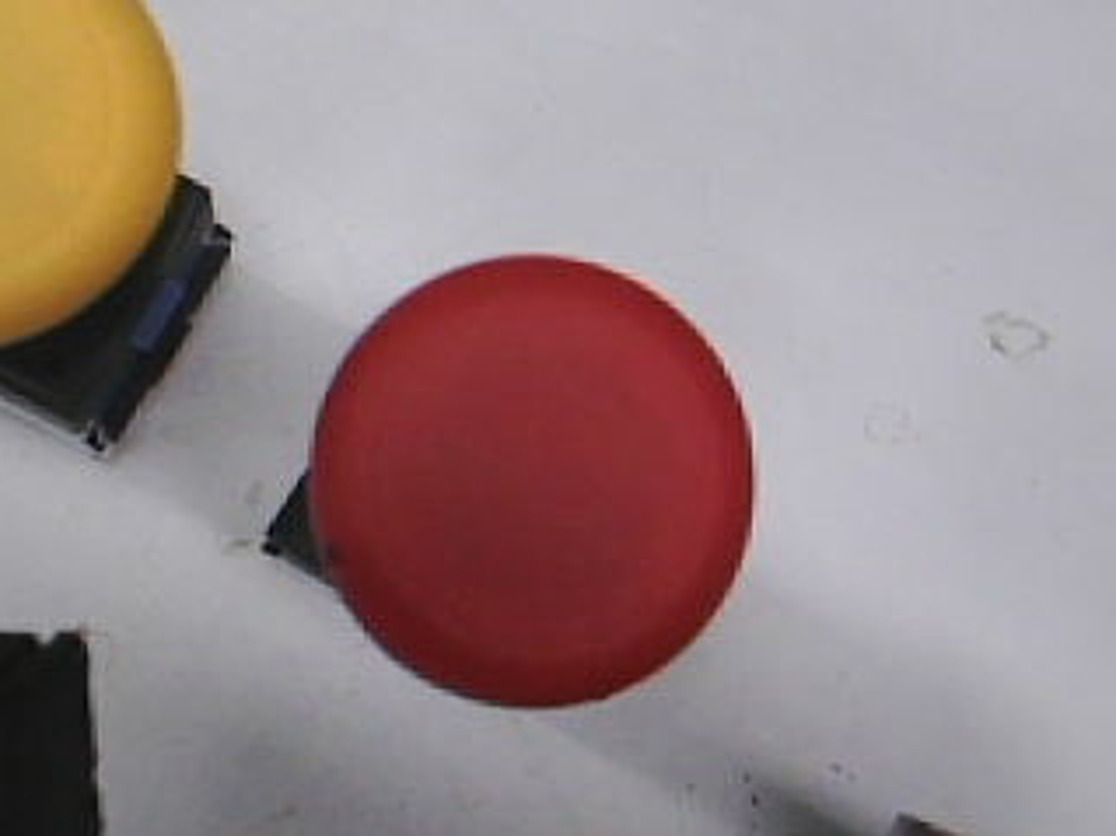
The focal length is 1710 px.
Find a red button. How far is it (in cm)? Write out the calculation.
Pixel: (533, 452)
Opposite edges: (375, 324), (689, 638)
Apparent span = √((689 − 375)² + (638 − 324)²) = 444 px
True span ≈ 3.8 cm
Depth = focal length × true span ÷ apparent span = 1710 × 3.8 ÷ 444 = 14.6 cm
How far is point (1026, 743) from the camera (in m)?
0.23
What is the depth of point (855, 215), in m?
0.24
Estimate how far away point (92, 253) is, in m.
0.14
